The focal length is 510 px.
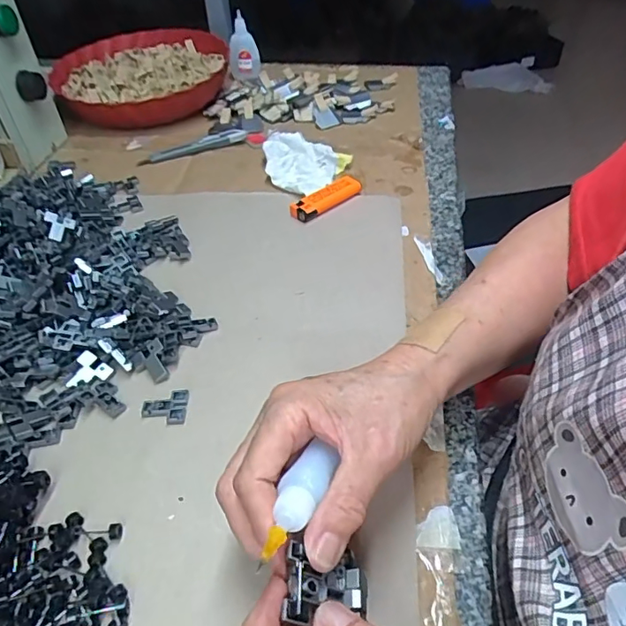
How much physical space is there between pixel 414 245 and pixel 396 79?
396mm

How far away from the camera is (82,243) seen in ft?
1.59

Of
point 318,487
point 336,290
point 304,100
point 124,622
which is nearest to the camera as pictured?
point 318,487

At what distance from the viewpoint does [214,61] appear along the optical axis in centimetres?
73.4

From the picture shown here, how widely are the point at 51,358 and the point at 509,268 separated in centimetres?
33.3

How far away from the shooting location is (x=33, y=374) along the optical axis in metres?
0.38

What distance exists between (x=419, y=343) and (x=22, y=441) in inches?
10.40

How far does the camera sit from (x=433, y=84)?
0.78m

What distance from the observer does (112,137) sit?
66.7 centimetres

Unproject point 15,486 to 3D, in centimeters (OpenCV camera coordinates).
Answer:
(-17.8, 10.4, 30.7)

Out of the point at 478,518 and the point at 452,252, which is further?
the point at 452,252

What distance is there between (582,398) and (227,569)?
0.662 ft

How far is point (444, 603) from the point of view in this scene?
26.5cm

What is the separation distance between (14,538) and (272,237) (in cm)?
32.0

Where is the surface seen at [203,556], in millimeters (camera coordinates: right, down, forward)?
(-61, 136, 283)

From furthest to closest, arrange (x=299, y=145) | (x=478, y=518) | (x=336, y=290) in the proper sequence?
(x=299, y=145) > (x=336, y=290) > (x=478, y=518)

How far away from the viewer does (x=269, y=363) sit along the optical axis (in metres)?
0.39

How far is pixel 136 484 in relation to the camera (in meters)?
0.32

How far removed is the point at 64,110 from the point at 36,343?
1.320 ft

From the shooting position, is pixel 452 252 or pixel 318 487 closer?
pixel 318 487

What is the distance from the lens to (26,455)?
1.097 feet

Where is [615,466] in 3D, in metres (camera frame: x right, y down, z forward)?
(0.111, 0.057, 0.185)

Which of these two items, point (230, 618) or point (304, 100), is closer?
point (230, 618)
